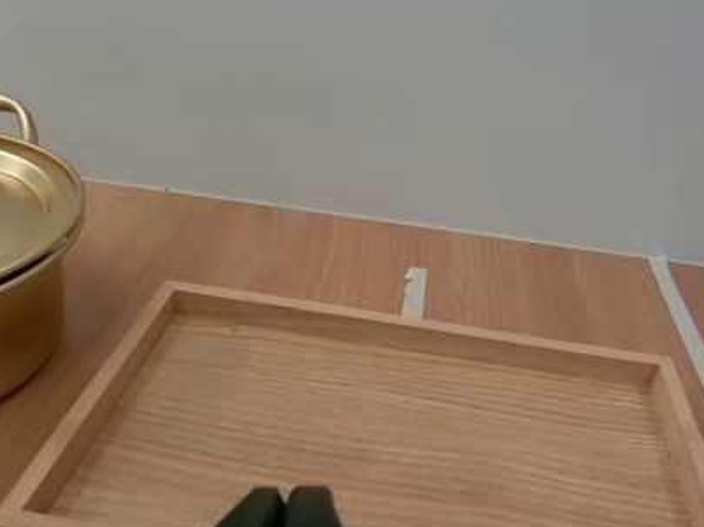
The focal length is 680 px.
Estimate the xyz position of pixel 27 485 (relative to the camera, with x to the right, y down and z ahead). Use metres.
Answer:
(-0.115, 0.079, 0.235)

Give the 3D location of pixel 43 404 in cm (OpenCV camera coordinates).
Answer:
(-14.0, 6.4, 30.4)

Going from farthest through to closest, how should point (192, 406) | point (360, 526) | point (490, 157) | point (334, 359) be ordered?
point (490, 157) → point (334, 359) → point (192, 406) → point (360, 526)

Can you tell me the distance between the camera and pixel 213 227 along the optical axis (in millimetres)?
462

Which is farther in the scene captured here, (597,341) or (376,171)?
(376,171)

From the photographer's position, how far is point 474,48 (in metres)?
0.415

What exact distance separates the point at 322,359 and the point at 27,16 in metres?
0.301

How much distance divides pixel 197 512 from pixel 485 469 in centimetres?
11.8

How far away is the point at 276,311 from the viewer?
1.136ft

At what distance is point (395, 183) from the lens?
0.472 meters

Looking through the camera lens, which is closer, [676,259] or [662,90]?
[662,90]

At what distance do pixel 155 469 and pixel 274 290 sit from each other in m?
0.154

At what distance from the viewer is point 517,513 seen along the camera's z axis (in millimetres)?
258

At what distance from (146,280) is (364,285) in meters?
0.128

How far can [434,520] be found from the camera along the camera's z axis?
0.252m

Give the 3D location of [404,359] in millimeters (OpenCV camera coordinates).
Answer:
(26, 48, 337)

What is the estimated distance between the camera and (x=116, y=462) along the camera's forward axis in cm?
26.7

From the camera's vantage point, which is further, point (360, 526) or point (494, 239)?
point (494, 239)

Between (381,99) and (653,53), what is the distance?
162 millimetres

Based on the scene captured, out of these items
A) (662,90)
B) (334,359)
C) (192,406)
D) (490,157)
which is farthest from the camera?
(490,157)

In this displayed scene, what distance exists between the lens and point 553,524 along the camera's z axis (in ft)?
0.836

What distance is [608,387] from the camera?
1.081ft

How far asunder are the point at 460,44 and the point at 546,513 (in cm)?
27.7
